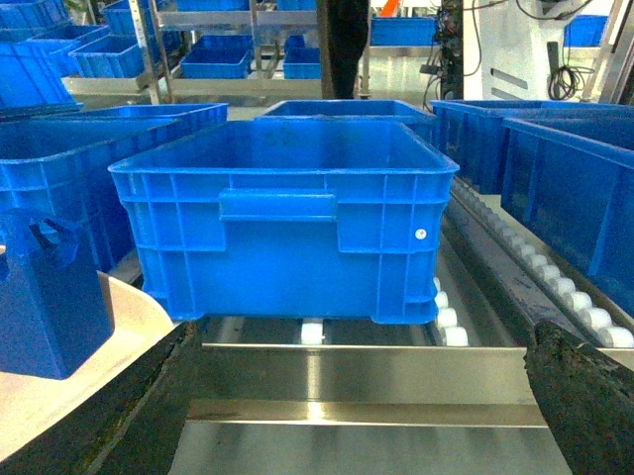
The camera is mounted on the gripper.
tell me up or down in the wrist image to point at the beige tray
Needs to go down.

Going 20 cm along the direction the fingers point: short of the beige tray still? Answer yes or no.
no

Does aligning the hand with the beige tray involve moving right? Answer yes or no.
no

